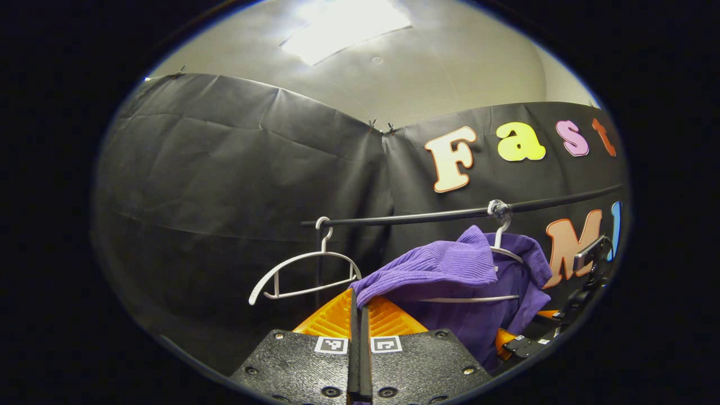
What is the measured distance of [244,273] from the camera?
384 millimetres

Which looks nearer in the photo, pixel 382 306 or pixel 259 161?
pixel 382 306

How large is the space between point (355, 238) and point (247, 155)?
0.535 metres

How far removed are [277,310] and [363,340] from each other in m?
0.539

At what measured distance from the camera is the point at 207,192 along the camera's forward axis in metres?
0.346

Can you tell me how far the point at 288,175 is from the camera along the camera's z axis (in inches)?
21.45

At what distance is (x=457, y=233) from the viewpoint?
64.2 cm

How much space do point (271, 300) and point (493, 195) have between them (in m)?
0.886

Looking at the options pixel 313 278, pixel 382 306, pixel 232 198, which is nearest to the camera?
pixel 382 306

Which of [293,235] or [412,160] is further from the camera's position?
[412,160]

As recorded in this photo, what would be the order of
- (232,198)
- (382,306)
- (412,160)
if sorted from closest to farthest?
(382,306), (232,198), (412,160)

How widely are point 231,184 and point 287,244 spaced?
25.4cm

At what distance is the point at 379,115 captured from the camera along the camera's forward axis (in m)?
1.171

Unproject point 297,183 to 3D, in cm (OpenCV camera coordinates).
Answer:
(-20.2, -8.3, 56.4)

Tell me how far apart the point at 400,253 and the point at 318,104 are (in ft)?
2.961

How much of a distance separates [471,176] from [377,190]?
1.508 feet

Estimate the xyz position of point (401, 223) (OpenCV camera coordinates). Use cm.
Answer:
(7.8, 3.6, 31.8)

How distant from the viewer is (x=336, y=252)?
0.640 meters

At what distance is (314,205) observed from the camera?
0.599m

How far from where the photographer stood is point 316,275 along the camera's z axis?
15.11 inches

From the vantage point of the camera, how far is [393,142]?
107.9 centimetres

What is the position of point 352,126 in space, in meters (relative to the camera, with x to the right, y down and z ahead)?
(-0.032, -0.494, 0.899)

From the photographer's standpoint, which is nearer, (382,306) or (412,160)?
(382,306)
